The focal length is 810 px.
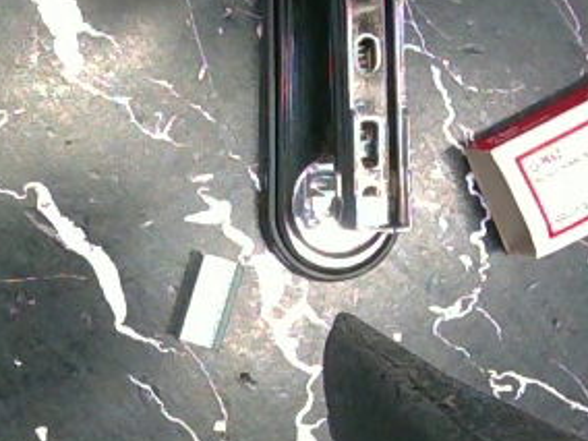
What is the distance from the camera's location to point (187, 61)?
0.24m

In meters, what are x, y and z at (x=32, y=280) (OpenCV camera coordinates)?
(-0.076, 0.017, 0.227)

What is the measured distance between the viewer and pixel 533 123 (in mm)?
258

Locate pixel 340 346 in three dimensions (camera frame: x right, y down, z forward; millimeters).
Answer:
(7, 21, 138)

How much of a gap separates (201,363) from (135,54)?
0.09m

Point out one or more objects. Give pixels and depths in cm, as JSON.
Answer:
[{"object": "stapler", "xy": [334, 77], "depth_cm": 22.7}]

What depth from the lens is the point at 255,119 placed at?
0.798 feet

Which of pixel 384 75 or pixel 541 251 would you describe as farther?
pixel 541 251

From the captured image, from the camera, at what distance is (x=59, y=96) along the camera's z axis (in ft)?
0.74

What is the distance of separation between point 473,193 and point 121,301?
0.11 m

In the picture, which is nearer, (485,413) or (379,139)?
(485,413)

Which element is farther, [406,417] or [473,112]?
[473,112]

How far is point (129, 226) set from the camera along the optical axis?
0.23 meters

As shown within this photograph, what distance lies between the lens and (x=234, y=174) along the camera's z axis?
0.24 meters

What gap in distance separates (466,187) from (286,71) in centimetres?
6.8

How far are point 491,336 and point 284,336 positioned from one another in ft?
0.22

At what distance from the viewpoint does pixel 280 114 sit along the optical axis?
0.799ft

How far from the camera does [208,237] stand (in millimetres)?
241
